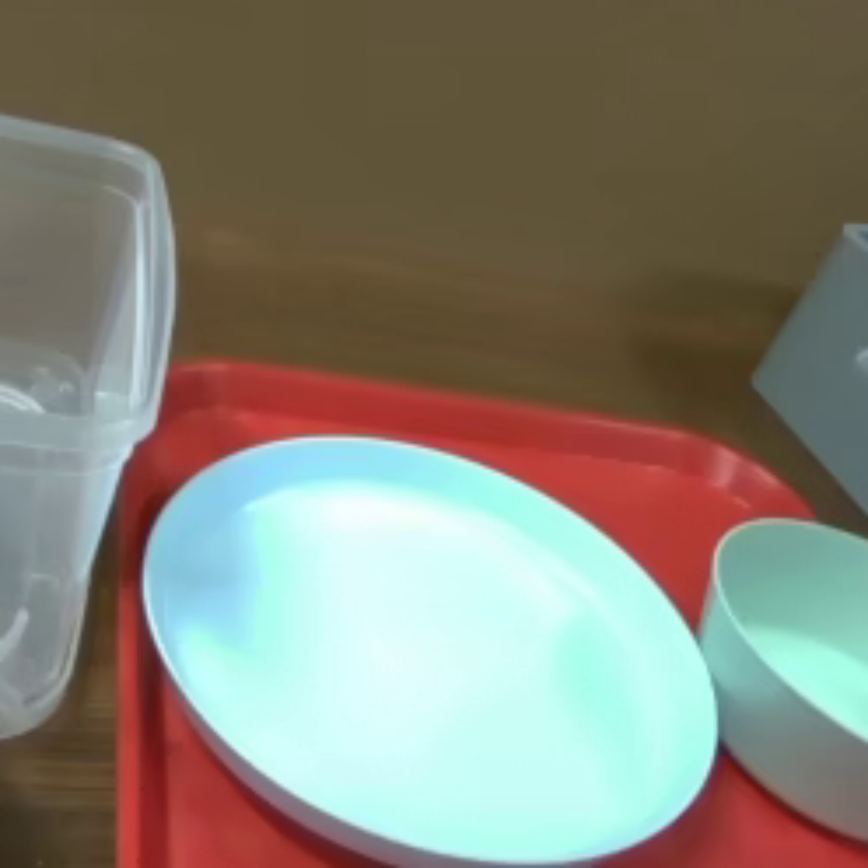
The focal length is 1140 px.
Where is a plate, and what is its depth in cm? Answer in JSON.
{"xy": [432, 659], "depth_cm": 36.8}
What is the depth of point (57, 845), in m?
0.276
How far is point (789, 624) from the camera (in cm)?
41.8
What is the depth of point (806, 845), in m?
0.345
